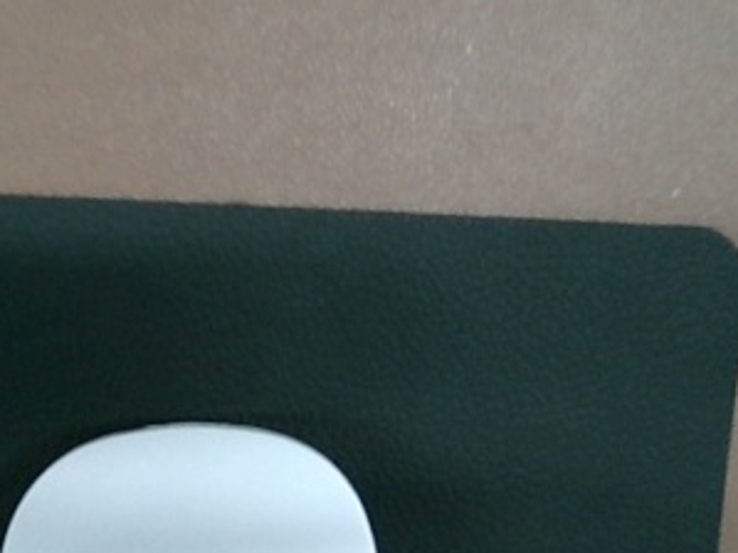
- Range to the point at x=702, y=43?
- Roughly 165 mm.
- Depth to the point at x=625, y=33, please.
- Somewhere near 162 mm.
- What is the depth value of the point at x=225, y=156?
- 152 mm or so.
- Tell me how far into the scene the point at x=238, y=60 sits, measured from the camera.
- That's 151 mm.
- What's the camera depth reading for the point at x=428, y=369?
- It's roughly 163 mm from the lens.
- The point at x=275, y=240 is how far from the camera?
- I'd say 155 mm.
- The point at x=154, y=282: less than 90 mm from camera?
- no
